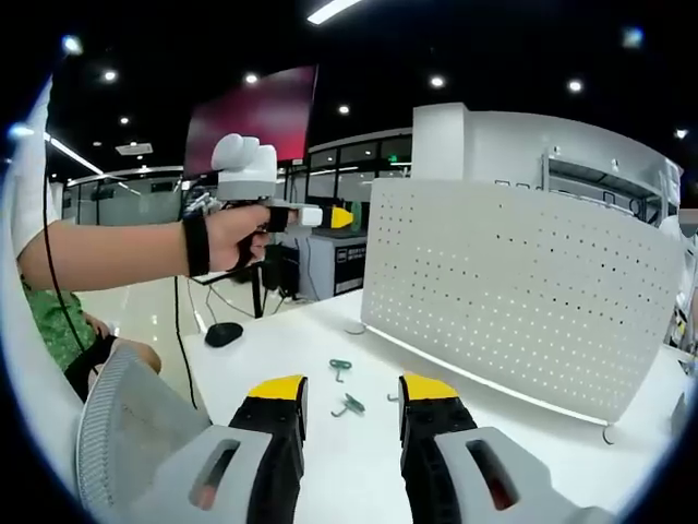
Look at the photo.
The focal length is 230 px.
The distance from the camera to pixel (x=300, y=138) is 0.561m.
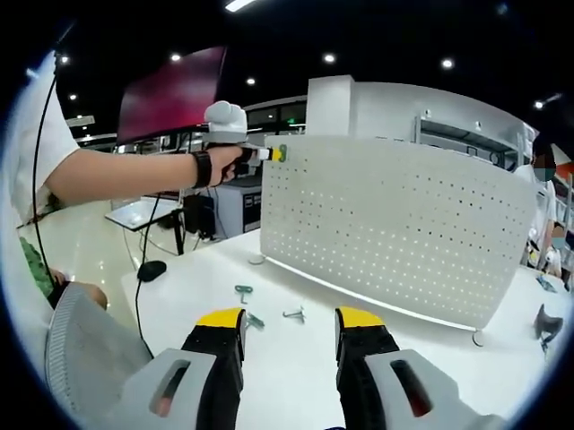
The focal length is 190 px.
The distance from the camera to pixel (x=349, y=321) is 0.083m.
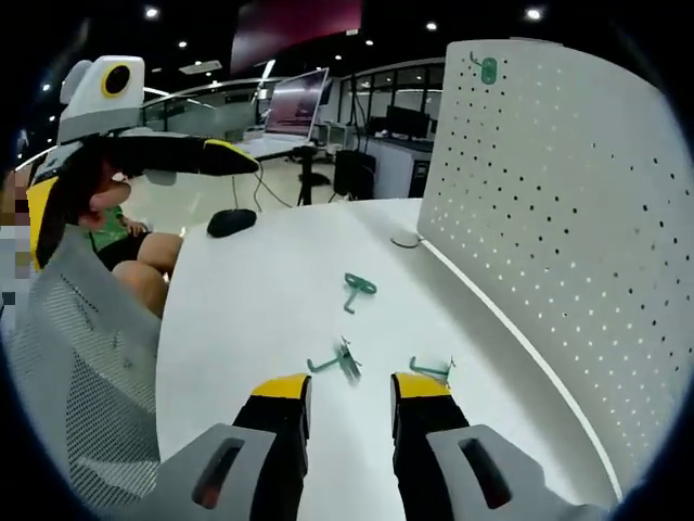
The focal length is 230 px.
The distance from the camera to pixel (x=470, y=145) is 0.253m.
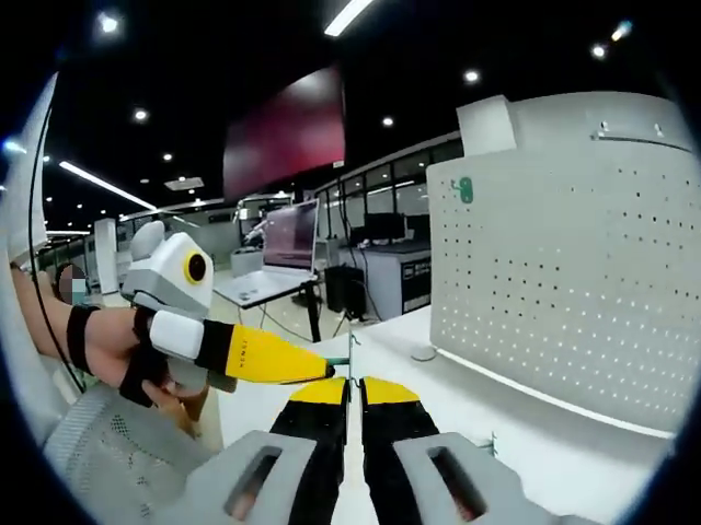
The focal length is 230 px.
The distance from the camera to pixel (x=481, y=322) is 0.341m.
